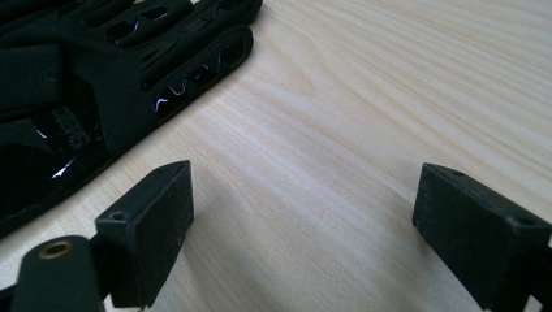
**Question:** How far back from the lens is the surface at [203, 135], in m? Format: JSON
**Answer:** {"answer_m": 0.122}

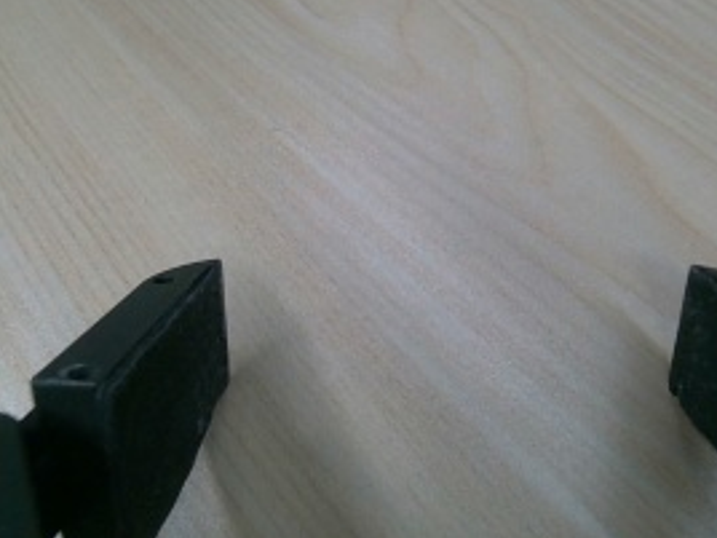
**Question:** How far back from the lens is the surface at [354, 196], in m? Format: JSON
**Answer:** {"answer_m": 0.123}

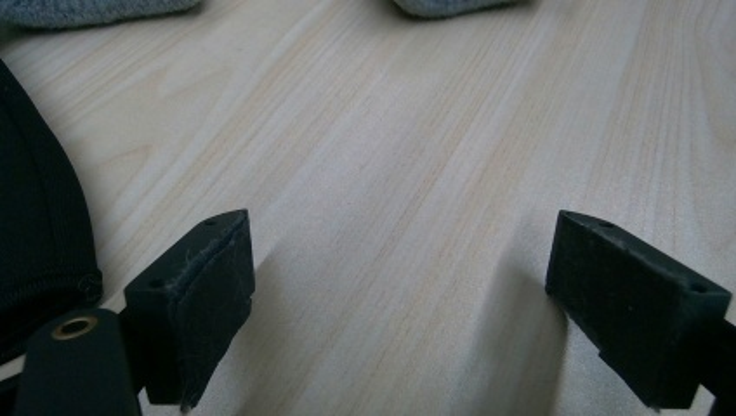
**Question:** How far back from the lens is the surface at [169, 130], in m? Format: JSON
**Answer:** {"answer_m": 0.129}

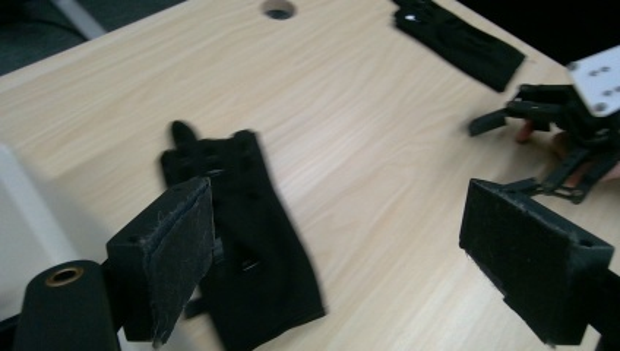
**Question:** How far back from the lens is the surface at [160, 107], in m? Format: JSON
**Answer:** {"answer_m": 0.335}

